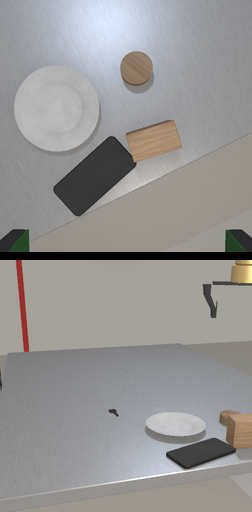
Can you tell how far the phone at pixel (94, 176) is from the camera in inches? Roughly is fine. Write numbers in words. Sixteen inches
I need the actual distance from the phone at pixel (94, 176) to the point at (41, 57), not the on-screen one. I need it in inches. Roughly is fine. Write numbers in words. Nine inches
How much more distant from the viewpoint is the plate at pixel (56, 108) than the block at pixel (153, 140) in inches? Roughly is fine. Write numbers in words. Three inches
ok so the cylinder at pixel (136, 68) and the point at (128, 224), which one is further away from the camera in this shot The point at (128, 224)
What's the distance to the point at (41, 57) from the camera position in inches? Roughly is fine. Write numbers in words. Seventeen inches
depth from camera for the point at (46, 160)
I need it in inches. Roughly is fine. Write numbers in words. Seventeen inches
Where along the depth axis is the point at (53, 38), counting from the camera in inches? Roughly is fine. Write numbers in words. Seventeen inches
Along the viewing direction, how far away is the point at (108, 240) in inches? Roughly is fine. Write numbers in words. Forty-seven inches
